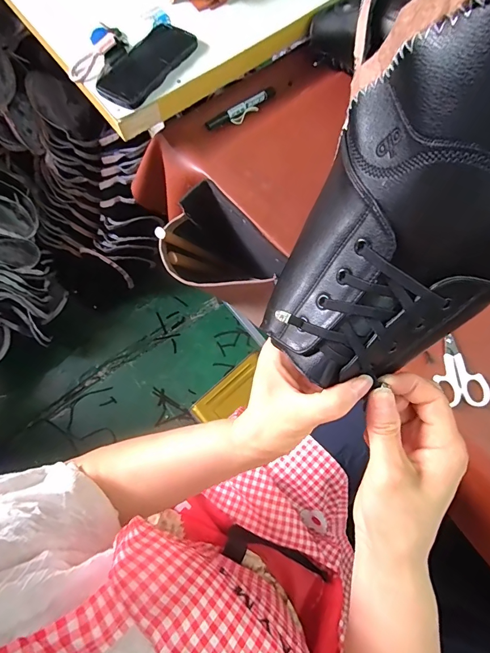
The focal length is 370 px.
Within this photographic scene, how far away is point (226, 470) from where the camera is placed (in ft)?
0.994

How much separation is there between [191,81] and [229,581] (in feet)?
2.146

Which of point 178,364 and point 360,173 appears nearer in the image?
point 360,173

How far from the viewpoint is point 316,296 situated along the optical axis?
0.237 metres

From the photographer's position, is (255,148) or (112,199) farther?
(112,199)

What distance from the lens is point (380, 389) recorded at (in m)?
0.240

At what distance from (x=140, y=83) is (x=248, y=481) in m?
0.575

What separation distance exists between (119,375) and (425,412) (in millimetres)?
1085

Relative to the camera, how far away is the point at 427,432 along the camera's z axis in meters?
0.245

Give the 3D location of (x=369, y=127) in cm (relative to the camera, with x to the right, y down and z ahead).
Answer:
(6.6, -10.6, 19.9)

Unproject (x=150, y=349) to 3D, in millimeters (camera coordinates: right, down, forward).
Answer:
(-308, 74, 1215)

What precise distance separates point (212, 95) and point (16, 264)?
82.5cm

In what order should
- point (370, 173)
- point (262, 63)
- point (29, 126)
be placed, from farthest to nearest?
point (29, 126) → point (262, 63) → point (370, 173)

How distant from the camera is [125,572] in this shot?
0.226 metres

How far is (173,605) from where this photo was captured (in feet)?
0.739

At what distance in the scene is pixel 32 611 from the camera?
0.625 feet

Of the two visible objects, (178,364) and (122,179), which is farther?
(178,364)

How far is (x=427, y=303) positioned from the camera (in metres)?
0.212

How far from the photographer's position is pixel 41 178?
1063mm

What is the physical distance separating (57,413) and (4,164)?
0.772 meters

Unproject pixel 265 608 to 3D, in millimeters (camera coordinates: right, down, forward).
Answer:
(16, 218, 290)

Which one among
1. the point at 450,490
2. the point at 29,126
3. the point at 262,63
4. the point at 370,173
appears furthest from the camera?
the point at 29,126

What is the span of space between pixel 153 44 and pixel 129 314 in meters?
0.796
